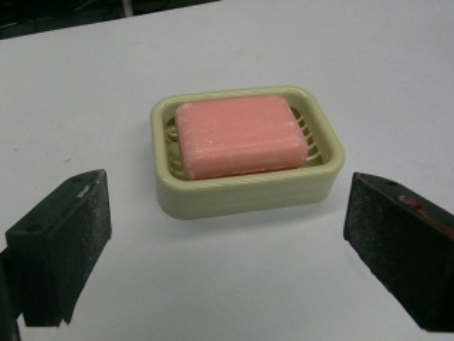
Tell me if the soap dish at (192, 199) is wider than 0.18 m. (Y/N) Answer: N
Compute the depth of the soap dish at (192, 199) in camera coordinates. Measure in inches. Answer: about 7.3 in
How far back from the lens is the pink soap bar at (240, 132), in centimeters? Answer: about 18.7 cm
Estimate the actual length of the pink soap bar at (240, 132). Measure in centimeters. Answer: about 7.4 cm
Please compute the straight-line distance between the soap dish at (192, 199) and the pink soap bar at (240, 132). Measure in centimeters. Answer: about 5.0 cm
